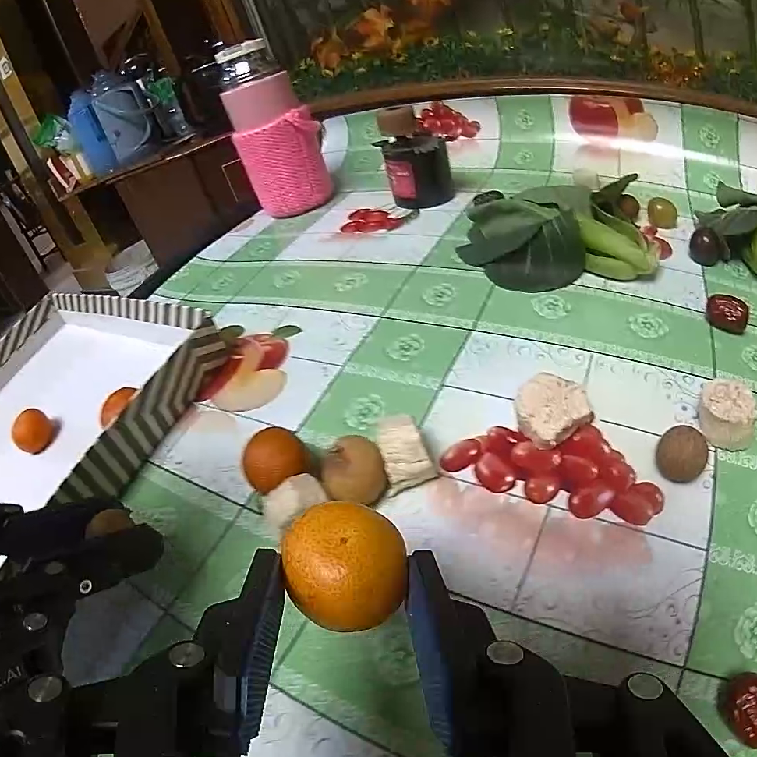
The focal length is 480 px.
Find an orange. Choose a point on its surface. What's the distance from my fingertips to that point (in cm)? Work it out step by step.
Where the fingertips would meet: at (344, 571), depth ≈ 12.9 cm
Orange: at (343, 556), depth ≈ 10.4 cm
Ahead = object depth − fingertip depth = 10.4 − 12.9 = -2.5 cm
Right of the fingertips ≈ -0.1 cm
Down from the fingertips ≈ -1.1 cm
Total distance = √(ahead² + right² + down²) = √((-2.5)² + (-0.1)² + (-1.1)²) = 2.7 cm
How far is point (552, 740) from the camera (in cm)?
5.2
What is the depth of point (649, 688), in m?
0.06
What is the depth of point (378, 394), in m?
0.24
